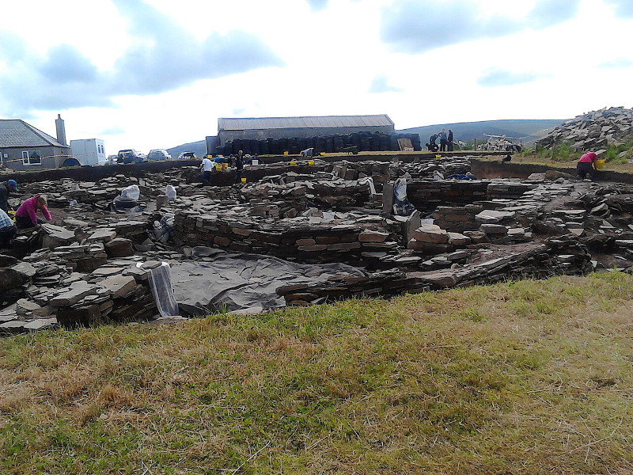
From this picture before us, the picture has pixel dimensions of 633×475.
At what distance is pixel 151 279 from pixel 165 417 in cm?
263

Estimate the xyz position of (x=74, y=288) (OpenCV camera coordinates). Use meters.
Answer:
(-2.85, 0.60, 4.79)

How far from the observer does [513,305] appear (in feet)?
14.1

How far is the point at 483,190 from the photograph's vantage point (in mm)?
11914

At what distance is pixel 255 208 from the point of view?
1066cm

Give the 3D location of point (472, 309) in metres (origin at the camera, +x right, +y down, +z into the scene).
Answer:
(1.64, 0.76, 4.26)

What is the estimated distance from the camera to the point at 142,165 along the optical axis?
22000 millimetres

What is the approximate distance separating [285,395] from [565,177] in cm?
1292

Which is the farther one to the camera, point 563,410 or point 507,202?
point 507,202

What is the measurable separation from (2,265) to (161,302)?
3108 mm

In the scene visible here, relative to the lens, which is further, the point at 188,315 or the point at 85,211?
the point at 85,211

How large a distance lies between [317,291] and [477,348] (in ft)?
7.01

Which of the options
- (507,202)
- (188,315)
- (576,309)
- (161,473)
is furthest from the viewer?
(507,202)

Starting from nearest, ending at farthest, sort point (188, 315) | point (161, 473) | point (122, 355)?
point (161, 473)
point (122, 355)
point (188, 315)

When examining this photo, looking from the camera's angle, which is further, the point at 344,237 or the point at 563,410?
the point at 344,237

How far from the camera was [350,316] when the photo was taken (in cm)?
417

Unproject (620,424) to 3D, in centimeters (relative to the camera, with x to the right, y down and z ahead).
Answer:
(185, 114, 247)

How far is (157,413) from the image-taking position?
274 cm

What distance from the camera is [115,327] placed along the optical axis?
13.7 ft

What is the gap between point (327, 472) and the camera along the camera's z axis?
2268 mm

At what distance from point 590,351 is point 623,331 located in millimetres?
614

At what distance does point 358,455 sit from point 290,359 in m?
1.11

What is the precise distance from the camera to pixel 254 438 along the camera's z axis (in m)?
2.51
